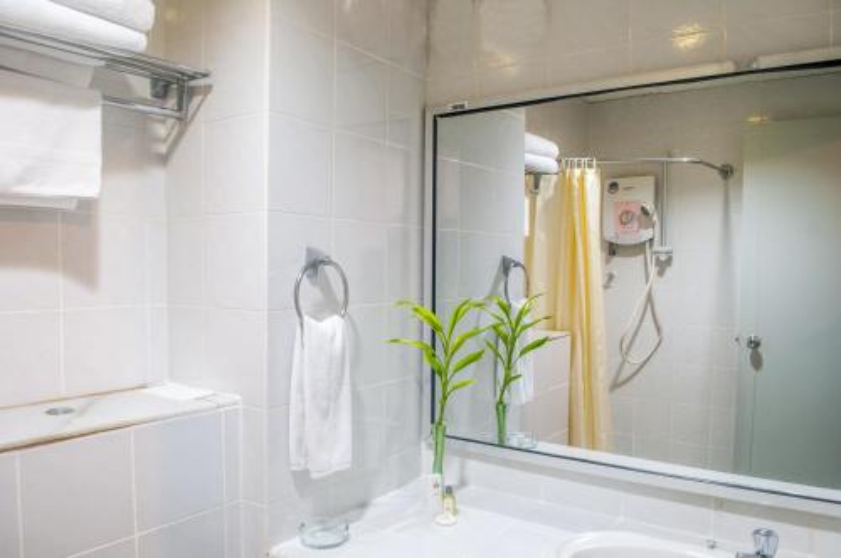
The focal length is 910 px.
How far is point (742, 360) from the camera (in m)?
2.09
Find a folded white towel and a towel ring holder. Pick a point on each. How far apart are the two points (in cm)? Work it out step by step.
Folded white towel: at (320, 399), depth ≈ 212.0 cm
Towel ring holder: at (315, 269), depth ≈ 216.0 cm
Gap in the image plane ≈ 30.3 cm
Depth gap = 216.0 - 212.0 = 4.0 cm
Distance = √(gap in the image plane² + depth gap²) = √(30.3² + 4.0²) = 30.6 cm
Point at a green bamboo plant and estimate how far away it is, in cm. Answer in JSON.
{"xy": [444, 360], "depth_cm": 230.1}
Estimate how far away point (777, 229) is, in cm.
204.8
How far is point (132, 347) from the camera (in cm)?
221.1
